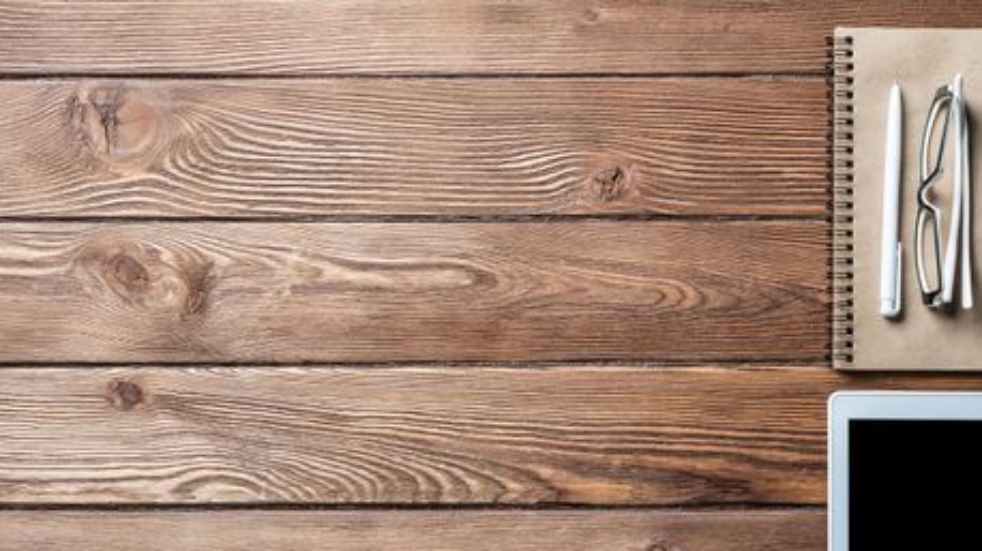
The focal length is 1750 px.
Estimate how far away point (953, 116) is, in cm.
105.3
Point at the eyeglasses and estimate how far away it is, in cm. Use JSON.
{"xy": [931, 211], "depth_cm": 105.1}
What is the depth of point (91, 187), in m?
1.078
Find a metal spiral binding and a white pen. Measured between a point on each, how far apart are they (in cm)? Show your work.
Metal spiral binding: at (841, 198), depth ≈ 106.2 cm
White pen: at (890, 211), depth ≈ 105.1 cm
Difference in the image plane ≈ 2.9 cm
Depth difference = 106.2 - 105.1 = 1.1 cm
Straight-line distance = √(difference in the image plane² + depth difference²) = √(2.9² + 1.1²) = 3.1 cm
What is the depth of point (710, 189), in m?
1.071
